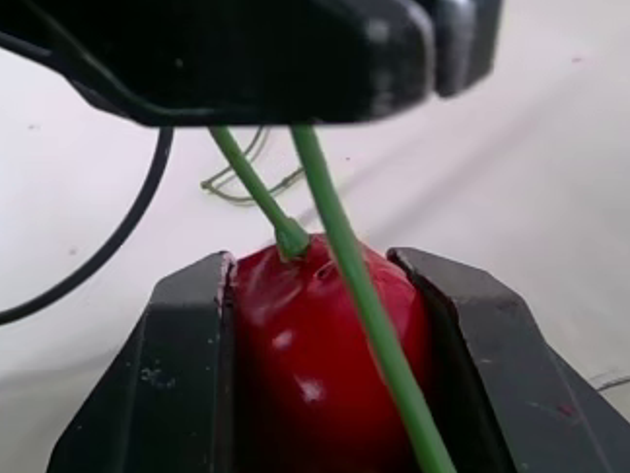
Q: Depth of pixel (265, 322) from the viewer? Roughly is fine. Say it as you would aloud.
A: Seventy-five millimetres
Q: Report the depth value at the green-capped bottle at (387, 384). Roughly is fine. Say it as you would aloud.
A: Not found
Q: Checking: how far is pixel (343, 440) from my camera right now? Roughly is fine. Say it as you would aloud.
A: Seventy-one millimetres
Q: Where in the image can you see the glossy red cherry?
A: (304, 400)
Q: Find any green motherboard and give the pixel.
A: No green motherboard in this image
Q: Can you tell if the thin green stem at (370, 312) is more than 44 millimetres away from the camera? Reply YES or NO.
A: YES
